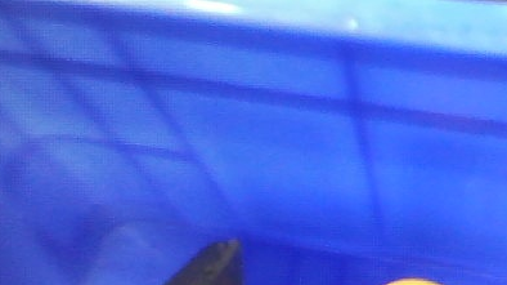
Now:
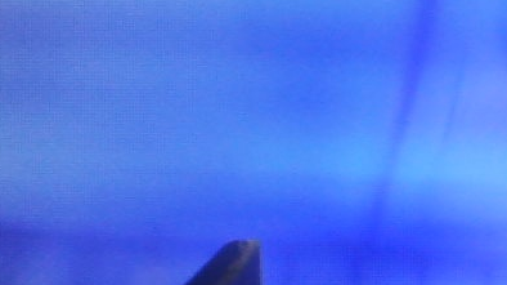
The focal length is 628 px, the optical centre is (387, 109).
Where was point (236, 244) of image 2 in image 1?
on the gripper
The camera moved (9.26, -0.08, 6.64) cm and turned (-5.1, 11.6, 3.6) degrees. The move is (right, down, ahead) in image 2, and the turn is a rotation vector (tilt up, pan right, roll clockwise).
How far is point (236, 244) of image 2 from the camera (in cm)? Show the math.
In image 1: it moves with the camera, so can't triangulate
Estimated depth ≈ 11.1 cm
